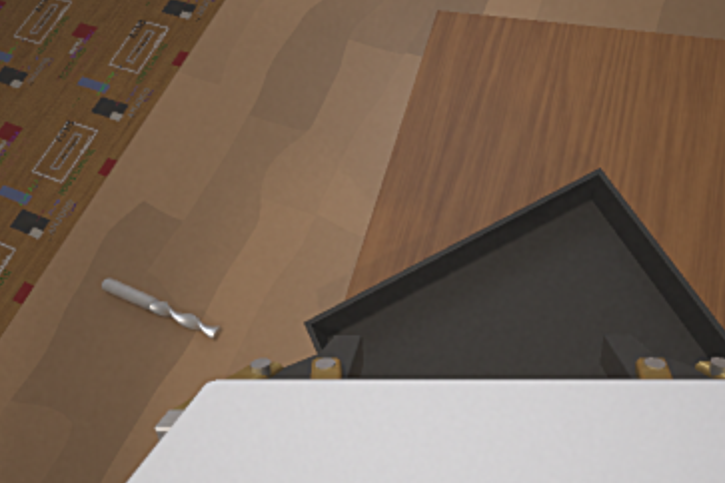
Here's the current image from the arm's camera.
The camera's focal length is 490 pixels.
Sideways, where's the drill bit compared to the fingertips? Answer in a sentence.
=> The horizontal offset in the image from the tool tip to the drill bit is 7.5 inches left.
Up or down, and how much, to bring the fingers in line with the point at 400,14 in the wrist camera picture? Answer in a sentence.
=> To line the gripper up with the point at 400,14 in its own frame, it must move 4.6 inches up.
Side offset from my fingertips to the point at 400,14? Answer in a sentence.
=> Seen from the wrist camera, the point at 400,14 is offset from the fingertips by 1.7 inches left.
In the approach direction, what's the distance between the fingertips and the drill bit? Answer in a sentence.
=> The forward distance from the fingertips along the gripper's axis to the drill bit is 6.4 inches.
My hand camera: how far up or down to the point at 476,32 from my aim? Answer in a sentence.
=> In the end effector frame, the vertical misalignment between the approach axis and the point at 476,32 is 4.0 inches up.
